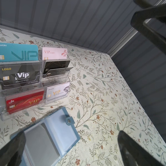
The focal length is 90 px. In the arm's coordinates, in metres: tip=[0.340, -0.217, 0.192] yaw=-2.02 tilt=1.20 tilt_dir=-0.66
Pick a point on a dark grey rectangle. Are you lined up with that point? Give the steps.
Dark grey rectangle: pixel (41, 143)
Going straight down, the gripper lands at: (34, 152)
Error right in the image ≈ 0.011 m
Error up in the image ≈ 0.018 m
Image right, in the arm's axes = (cos(yaw), sin(yaw)) = (cos(-2.02), sin(-2.02)) = (-0.434, -0.901)
Image up, in the arm's axes = (-sin(yaw), cos(yaw)) = (0.901, -0.434)
Move = error right × image right + error up × image up = 0.011 × (-0.434, -0.901) + 0.018 × (0.901, -0.434) = (0.011, -0.018) m
Goal = tip + move = (0.340, -0.217) + (0.011, -0.018) = (0.351, -0.235) m
Distance to move = √(0.011² + (-0.018)²) = 0.021 m
Lined up (within 0.02 m)? 0.021 ≥ 0.02, so no
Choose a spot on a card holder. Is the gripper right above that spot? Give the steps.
Card holder: pixel (61, 129)
Going straight down, the gripper lands at: (34, 152)
Error right in the image ≈ 0.062 m
Error up in the image ≈ 0.052 m
Image right, in the arm's axes = (cos(yaw), sin(yaw)) = (cos(-2.02), sin(-2.02)) = (-0.434, -0.901)
Image up, in the arm's axes = (-sin(yaw), cos(yaw)) = (0.901, -0.434)
Move = error right × image right + error up × image up = 0.062 × (-0.434, -0.901) + 0.052 × (0.901, -0.434) = (0.020, -0.078) m
Goal = tip + move = (0.340, -0.217) + (0.020, -0.078) = (0.360, -0.295) m
Distance to move = √(0.020² + (-0.078)²) = 0.081 m
Lined up (within 0.02 m)? 0.081 ≥ 0.02, so no
